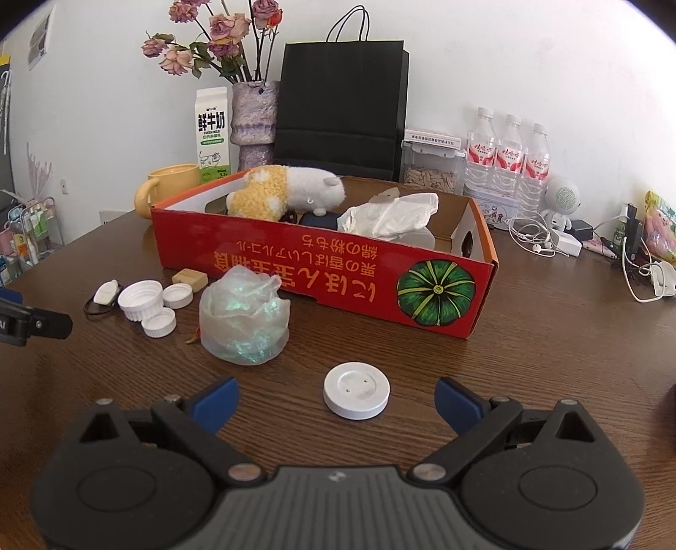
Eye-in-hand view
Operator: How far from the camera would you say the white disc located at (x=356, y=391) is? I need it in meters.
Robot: Roughly 0.183 meters
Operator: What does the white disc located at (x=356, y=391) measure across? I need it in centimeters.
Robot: Roughly 4.1 centimeters
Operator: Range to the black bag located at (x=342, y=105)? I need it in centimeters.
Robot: Roughly 51.0 centimeters
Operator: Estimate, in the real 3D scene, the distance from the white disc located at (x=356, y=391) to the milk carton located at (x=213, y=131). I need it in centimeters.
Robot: Roughly 62.7 centimeters
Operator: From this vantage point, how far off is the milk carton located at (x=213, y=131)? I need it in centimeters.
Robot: Roughly 55.7 centimeters
